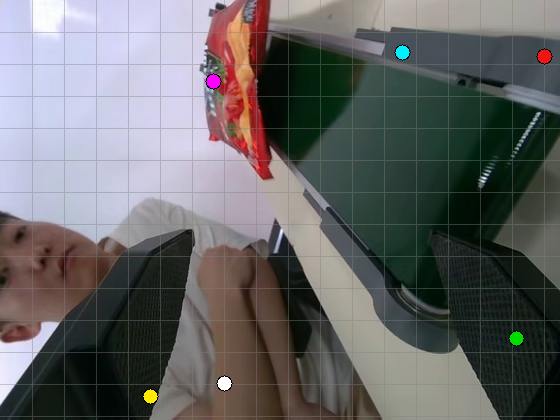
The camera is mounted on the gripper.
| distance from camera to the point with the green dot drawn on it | 6.5cm |
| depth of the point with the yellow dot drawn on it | 7.0cm |
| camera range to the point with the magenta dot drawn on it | 32.0cm |
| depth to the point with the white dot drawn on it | 47.8cm |
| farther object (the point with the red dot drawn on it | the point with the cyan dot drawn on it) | The point with the cyan dot drawn on it |
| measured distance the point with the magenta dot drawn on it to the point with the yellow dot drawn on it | 29.8cm |
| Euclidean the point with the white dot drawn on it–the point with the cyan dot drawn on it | 47.1cm |
